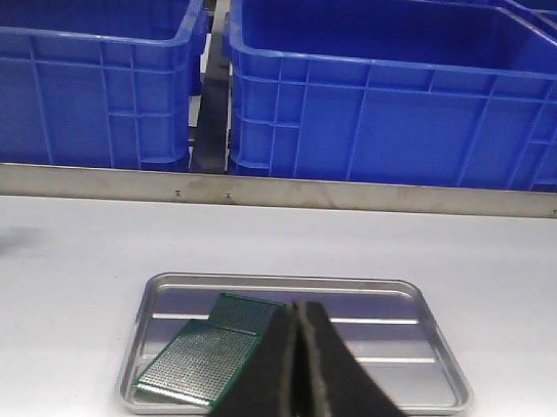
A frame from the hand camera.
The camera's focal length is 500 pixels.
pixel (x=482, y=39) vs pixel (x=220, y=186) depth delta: 225 millimetres.
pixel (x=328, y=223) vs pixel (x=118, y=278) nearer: Pixel (x=118, y=278).
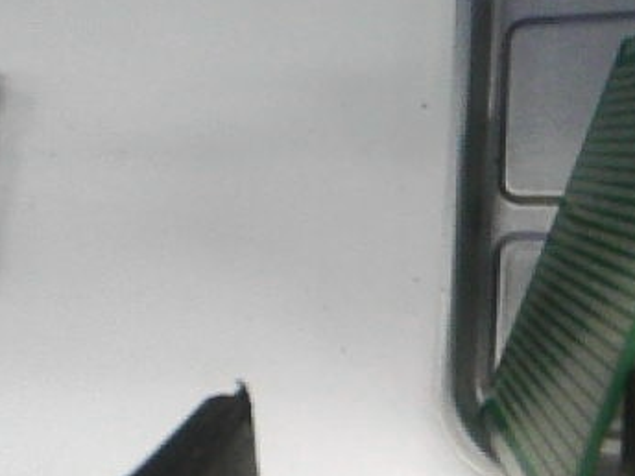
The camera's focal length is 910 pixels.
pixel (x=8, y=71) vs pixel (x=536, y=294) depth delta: 82 millimetres.
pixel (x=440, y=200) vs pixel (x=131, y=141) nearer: Pixel (x=440, y=200).
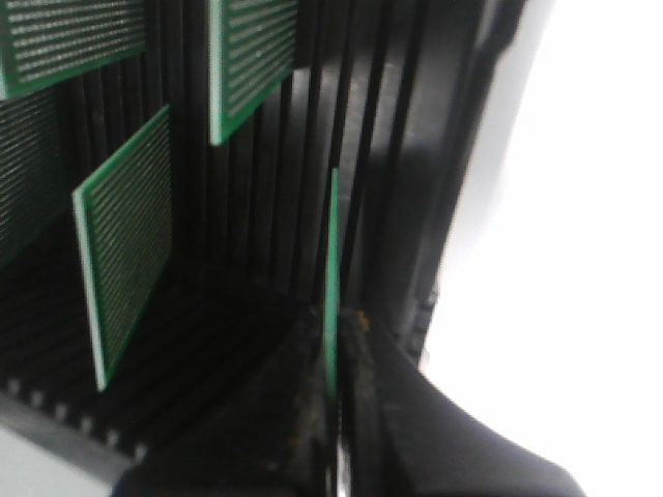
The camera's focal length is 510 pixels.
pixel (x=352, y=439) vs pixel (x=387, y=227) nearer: Pixel (x=352, y=439).
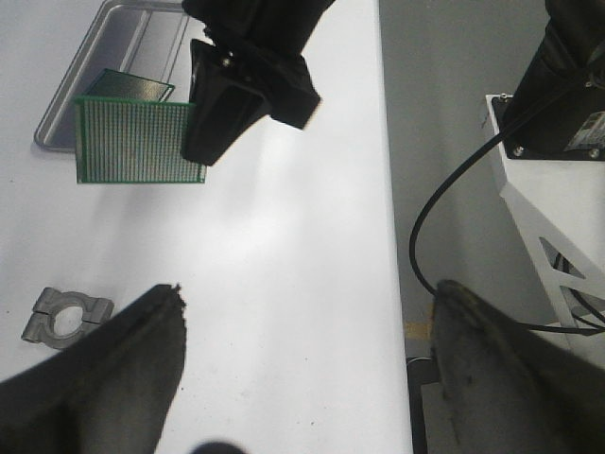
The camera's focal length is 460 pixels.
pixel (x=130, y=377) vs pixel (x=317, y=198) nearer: Pixel (x=130, y=377).
